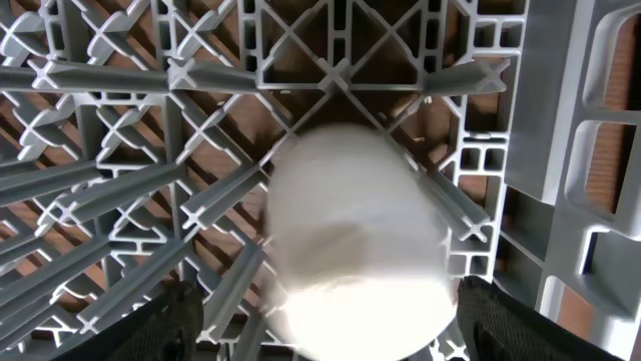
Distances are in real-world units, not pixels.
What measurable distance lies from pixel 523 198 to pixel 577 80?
7.6 cm

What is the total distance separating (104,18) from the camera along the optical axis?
18.3 cm

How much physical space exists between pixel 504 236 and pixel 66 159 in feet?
0.931

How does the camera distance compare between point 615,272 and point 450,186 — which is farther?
point 450,186

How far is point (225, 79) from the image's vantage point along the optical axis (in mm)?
141

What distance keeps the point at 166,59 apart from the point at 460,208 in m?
0.176

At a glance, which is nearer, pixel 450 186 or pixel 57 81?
pixel 57 81

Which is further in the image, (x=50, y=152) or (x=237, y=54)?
(x=50, y=152)

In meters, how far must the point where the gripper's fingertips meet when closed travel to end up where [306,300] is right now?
0.004

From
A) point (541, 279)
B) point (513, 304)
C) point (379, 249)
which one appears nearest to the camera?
point (513, 304)

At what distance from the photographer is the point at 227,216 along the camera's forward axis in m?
0.218

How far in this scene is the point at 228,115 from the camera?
7.87 inches

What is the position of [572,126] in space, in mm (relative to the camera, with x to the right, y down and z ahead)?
(107, -23, 138)

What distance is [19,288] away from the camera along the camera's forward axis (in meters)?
0.163

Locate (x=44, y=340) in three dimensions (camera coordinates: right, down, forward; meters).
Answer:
(-0.219, 0.126, 0.254)

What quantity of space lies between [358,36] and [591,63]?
0.106 metres

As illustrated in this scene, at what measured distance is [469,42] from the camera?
171 millimetres

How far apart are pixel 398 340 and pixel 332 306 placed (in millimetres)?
23

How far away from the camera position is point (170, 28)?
0.179 m

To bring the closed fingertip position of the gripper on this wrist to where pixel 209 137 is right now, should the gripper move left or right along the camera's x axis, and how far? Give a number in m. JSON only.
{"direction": "left", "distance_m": 0.063}

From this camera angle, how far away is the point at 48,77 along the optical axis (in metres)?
0.114

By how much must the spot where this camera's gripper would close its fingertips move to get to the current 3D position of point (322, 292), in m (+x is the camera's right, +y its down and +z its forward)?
(0.001, -0.001, 0.001)

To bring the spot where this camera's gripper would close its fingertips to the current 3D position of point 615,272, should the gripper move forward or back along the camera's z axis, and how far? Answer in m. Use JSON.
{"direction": "forward", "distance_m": 0.027}

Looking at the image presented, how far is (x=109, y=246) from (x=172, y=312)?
6.64 inches

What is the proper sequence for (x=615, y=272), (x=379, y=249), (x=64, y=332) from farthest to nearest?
(x=64, y=332) > (x=615, y=272) > (x=379, y=249)

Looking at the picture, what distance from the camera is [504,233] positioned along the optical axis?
19.1 cm

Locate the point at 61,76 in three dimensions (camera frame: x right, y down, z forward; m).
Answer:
(-0.096, -0.038, 0.118)
